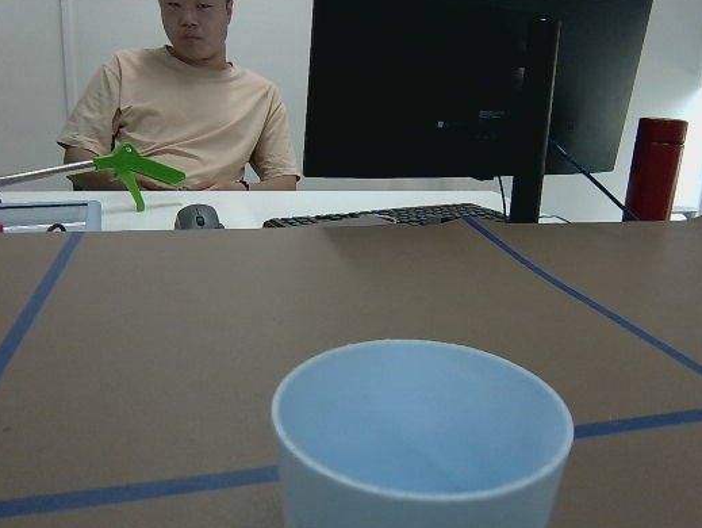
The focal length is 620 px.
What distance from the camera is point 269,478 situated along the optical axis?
0.880 feet

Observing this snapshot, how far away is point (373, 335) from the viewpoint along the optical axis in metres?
0.41

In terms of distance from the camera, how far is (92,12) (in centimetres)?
205.1

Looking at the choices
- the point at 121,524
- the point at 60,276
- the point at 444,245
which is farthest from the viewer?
the point at 444,245

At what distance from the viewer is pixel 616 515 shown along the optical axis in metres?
0.25

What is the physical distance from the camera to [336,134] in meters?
0.74

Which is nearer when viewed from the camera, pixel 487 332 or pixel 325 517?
pixel 325 517

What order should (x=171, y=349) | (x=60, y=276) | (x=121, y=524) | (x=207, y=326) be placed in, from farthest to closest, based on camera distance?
(x=60, y=276) → (x=207, y=326) → (x=171, y=349) → (x=121, y=524)

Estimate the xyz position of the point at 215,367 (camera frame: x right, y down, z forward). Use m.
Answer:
(-0.076, 0.059, 0.359)

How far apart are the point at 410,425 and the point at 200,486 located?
0.344 ft

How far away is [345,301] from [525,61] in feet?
1.65

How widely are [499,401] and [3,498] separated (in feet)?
0.65

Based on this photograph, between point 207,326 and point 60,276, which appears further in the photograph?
point 60,276

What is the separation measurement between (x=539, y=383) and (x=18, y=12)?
7.500 feet

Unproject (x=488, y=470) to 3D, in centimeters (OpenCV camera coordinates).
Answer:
(4.4, 6.5, 19.8)

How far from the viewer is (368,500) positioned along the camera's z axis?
142 millimetres

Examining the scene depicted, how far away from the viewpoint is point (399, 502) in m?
0.14

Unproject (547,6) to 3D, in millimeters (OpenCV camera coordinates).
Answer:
(256, -336, 794)

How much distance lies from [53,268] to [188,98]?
1.15 metres

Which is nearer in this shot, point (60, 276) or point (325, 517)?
point (325, 517)

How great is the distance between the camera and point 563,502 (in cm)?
25.9

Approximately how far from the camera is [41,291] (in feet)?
1.51

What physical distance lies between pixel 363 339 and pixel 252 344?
7.0 cm
